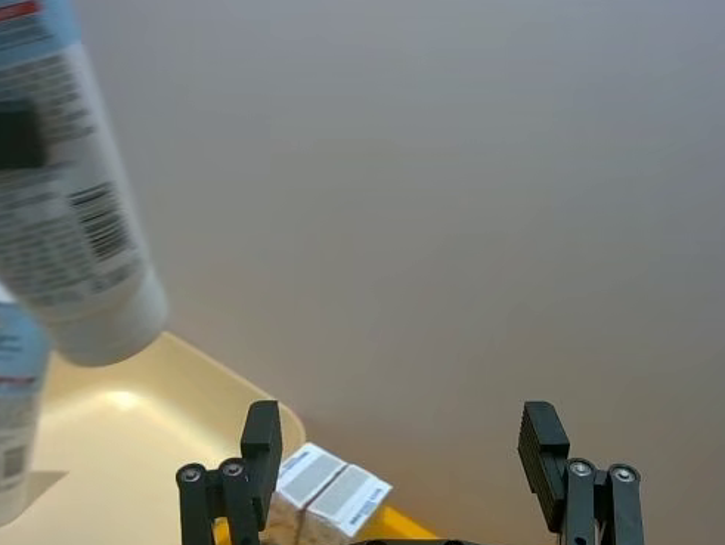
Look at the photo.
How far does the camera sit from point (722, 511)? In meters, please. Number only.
0.326
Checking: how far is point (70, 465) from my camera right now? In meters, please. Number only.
0.479
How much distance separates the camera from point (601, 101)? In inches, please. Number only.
12.8
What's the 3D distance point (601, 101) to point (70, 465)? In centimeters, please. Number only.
48.4
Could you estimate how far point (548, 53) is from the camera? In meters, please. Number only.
0.335
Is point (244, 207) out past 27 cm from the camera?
Yes
